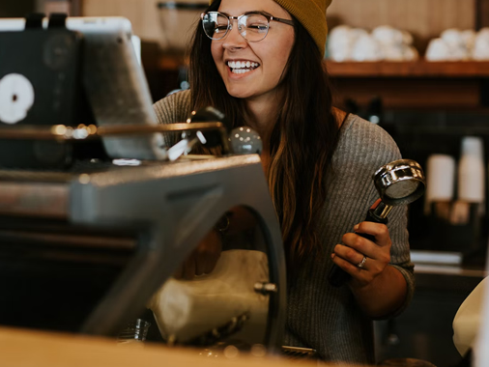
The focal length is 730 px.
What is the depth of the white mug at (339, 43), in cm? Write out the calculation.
Endpoints: (340, 25), (340, 61)
Real size: about 13.8 cm
Apparent size = 61 - 25 = 36 px
Depth = focal length * real size / apparent size = 730 * 13.8 / 36 = 279.8 cm
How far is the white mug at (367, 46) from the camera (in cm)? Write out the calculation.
Endpoints: (365, 31), (365, 61)
Real size: about 11.0 cm
Apparent size = 61 - 31 = 30 px
Depth = focal length * real size / apparent size = 730 * 11.0 / 30 = 267.7 cm
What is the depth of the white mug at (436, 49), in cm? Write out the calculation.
Endpoints: (425, 54), (450, 54)
Real size: about 9.2 cm
Apparent size = 450 - 425 = 25 px
Depth = focal length * real size / apparent size = 730 * 9.2 / 25 = 268.6 cm
